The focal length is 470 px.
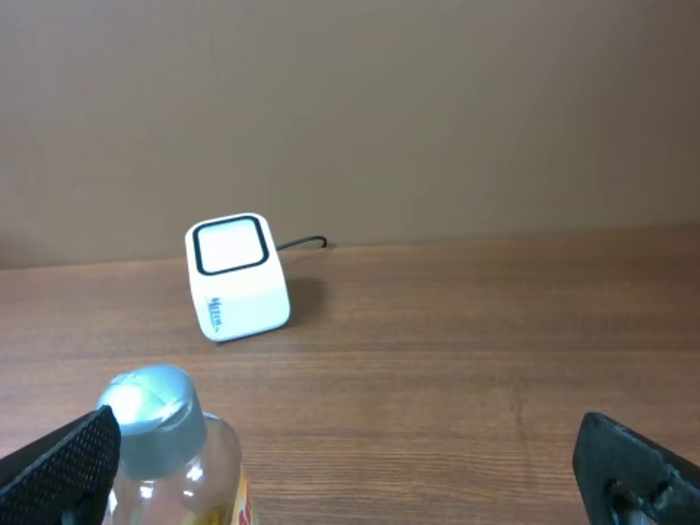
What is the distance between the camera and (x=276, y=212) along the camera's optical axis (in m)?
0.635

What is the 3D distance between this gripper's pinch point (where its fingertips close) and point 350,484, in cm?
23.4

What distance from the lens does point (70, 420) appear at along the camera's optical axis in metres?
0.388

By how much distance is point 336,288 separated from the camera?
1.780 ft

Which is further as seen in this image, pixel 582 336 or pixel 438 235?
pixel 438 235

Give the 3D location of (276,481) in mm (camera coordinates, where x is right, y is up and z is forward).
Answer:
(-49, -145, 311)

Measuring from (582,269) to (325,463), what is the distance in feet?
1.179

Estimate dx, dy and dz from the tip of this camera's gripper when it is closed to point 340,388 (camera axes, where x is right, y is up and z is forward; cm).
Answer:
(-0.7, -6.8, 29.1)

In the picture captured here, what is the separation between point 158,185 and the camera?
0.634 meters

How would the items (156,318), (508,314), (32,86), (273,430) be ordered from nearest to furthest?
(273,430) < (508,314) < (156,318) < (32,86)

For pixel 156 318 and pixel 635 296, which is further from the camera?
pixel 156 318

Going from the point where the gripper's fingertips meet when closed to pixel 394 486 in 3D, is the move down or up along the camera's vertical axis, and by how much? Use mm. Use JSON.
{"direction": "down", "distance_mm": 107}

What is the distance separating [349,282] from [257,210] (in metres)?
0.178

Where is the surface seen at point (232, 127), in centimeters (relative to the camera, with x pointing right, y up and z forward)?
(-14.6, 16.8, 58.7)

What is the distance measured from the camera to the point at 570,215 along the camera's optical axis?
0.598 m

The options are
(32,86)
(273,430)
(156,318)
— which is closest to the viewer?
(273,430)

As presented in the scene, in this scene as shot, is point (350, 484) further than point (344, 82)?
No

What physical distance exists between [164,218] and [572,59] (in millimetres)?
545

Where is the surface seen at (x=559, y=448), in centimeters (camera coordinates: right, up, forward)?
(13.7, -12.2, 31.0)

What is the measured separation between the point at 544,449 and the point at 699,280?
293 mm

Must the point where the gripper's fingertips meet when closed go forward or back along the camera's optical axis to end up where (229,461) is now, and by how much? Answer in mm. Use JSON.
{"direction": "forward", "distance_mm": 79}

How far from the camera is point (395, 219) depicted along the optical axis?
0.624 m

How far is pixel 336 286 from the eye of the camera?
54.6 centimetres

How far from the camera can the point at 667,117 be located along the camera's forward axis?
0.533 metres

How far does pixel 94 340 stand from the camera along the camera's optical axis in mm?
497

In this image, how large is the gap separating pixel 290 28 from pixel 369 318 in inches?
13.17

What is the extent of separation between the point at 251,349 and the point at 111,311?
0.214 m
